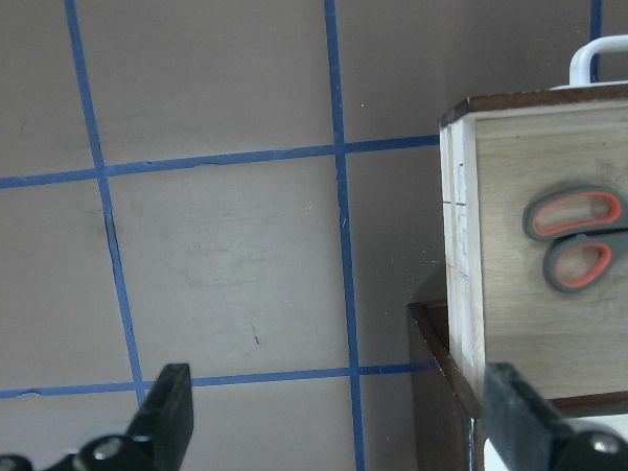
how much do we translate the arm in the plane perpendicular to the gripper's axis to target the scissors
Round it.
19 cm to the right, 2 cm up.
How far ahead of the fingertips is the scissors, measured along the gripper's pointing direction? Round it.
Approximately 22 cm.
